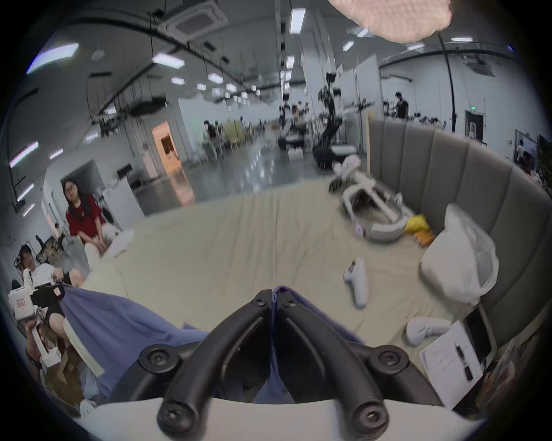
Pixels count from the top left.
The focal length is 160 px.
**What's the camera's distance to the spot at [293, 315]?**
77 mm

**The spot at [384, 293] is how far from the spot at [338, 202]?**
459 mm

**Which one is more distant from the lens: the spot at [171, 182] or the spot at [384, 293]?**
the spot at [171, 182]

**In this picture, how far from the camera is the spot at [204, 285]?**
465 mm

